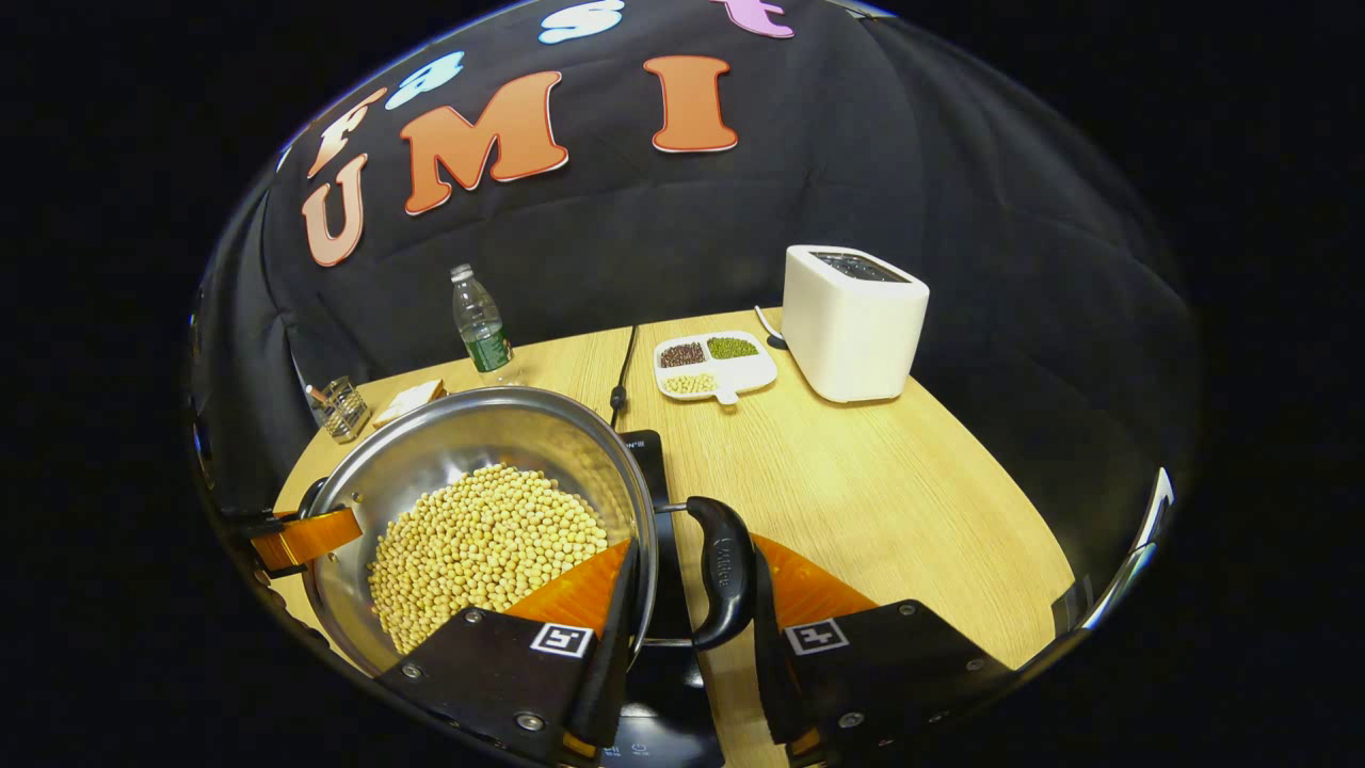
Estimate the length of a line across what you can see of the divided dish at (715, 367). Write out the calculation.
Actual span ≈ 16.8 cm
Edges: (655, 376), (774, 362)
Span in pixels = √((774 - 655)² + (376 - 362)²) = 120 px
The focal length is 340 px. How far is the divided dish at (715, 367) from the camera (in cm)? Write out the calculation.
Depth = focal length × actual span / span in pixels = 340 × 16.8 / 120 = 47.6 cm
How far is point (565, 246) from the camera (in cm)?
58.3
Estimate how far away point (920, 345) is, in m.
0.727
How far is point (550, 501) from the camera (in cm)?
23.8
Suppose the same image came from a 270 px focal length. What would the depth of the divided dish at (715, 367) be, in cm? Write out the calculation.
Depth = focal length × actual span / span in pixels = 270 × 16.8 / 120 = 37.8 cm
